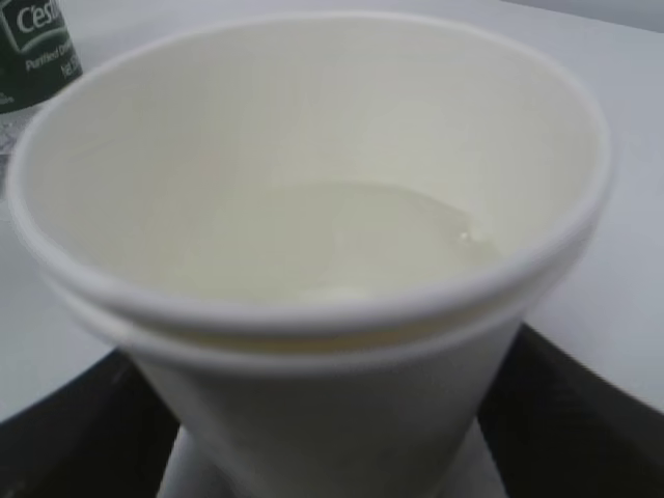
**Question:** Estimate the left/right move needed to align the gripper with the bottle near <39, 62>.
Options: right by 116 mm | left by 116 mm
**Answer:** left by 116 mm

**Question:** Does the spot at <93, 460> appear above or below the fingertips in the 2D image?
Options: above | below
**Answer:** below

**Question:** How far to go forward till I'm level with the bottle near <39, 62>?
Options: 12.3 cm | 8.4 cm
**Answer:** 12.3 cm

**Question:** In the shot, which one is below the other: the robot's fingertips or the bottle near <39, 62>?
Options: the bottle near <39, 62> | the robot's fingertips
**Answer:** the robot's fingertips

